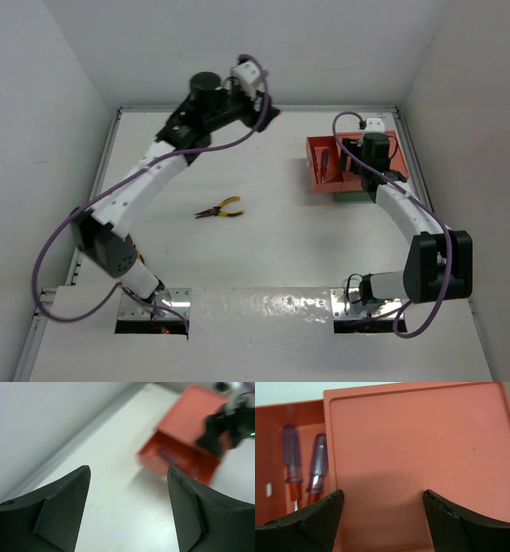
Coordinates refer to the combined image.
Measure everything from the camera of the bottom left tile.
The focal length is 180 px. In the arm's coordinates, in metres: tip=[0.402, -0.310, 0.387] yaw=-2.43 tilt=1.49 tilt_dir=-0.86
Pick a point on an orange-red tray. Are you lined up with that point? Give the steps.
Orange-red tray: at (184, 433)
Spot straight below the gripper: (141, 540)
Gap right in the picture ≈ 0.122 m
Gap up in the picture ≈ 0.230 m
Picture right, in the arm's axes = (cos(yaw), sin(yaw)) = (cos(-2.43), sin(-2.43)) = (-0.757, -0.653)
Picture up, in the arm's axes = (-sin(yaw), cos(yaw)) = (0.653, -0.757)
Move = gap right × picture right + gap up × picture up = 0.122 × (-0.757, -0.653) + 0.230 × (0.653, -0.757) = (0.058, -0.254) m
Goal = tip + move = (0.402, -0.310) + (0.058, -0.254) = (0.460, -0.564) m
Distance to move = √(0.058² + (-0.254)²) = 0.261 m
Lined up (within 0.02 m)? 0.261 ≥ 0.02, so no
